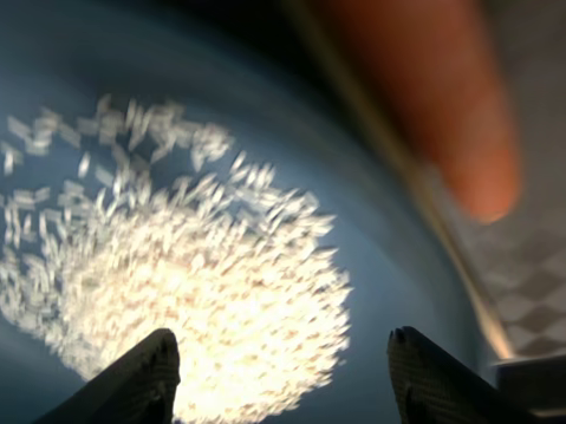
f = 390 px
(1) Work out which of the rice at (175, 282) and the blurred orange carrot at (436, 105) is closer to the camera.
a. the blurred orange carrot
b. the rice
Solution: a
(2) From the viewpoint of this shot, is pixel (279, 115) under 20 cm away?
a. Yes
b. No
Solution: a
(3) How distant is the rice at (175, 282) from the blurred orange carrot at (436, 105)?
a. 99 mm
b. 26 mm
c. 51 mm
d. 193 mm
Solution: a
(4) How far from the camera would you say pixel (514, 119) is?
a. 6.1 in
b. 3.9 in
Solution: b
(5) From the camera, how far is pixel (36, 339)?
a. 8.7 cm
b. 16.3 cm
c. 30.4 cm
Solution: b
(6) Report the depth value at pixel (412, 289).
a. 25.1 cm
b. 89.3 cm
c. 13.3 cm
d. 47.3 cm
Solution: c
